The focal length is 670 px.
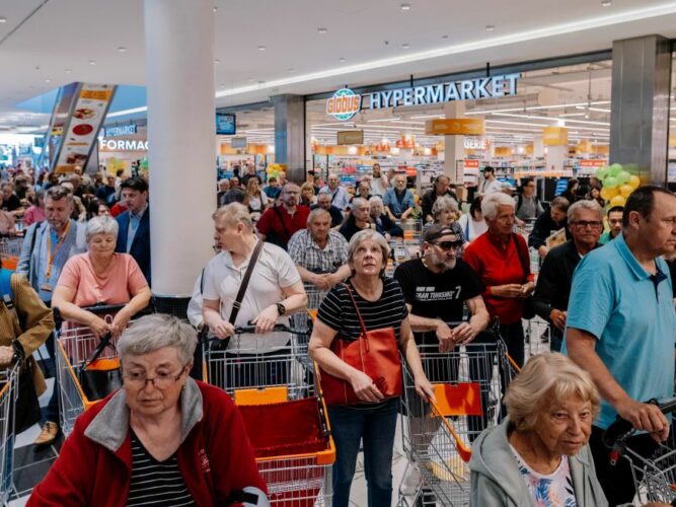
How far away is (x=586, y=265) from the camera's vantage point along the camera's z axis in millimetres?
2654

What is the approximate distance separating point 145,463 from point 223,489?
0.27 m

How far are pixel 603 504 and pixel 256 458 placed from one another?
4.08 feet

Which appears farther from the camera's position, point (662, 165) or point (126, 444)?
point (662, 165)

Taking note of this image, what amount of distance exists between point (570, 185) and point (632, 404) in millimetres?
13422

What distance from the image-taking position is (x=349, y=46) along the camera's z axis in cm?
1276

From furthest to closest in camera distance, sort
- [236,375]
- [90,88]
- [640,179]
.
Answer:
[90,88] → [640,179] → [236,375]

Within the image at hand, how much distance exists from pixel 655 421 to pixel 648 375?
1.02 feet

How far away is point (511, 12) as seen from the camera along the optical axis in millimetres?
10000

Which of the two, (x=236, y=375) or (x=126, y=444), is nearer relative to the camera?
(x=126, y=444)

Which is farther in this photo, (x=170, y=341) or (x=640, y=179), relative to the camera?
(x=640, y=179)

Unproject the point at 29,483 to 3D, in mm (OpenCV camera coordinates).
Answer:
(-1927, 1436, 4191)

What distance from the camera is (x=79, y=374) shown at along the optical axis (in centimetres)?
387

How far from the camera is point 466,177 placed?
82.5 feet

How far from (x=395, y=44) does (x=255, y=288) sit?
9.83 meters

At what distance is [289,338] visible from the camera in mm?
3949

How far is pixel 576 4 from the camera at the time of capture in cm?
956

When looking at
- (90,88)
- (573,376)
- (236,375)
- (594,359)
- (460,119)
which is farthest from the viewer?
(90,88)

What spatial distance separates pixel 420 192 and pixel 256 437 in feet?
61.2

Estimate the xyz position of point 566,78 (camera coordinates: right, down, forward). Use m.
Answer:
(6.09, -4.67, 17.91)

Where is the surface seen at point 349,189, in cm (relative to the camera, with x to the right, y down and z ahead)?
(38, -217, 2262)

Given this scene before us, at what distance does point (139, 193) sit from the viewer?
5.85 metres

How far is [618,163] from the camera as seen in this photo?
1112 centimetres
